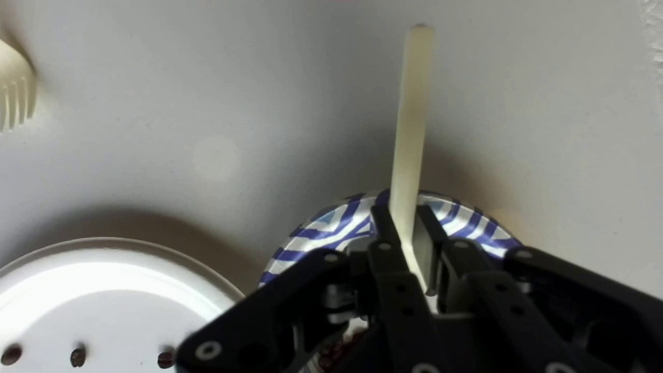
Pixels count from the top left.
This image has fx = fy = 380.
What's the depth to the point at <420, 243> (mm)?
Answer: approx. 154 mm
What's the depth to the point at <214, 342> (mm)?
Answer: approx. 86 mm
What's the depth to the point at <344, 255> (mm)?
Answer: approx. 124 mm
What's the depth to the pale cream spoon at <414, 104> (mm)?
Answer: approx. 145 mm
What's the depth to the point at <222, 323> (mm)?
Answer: approx. 93 mm
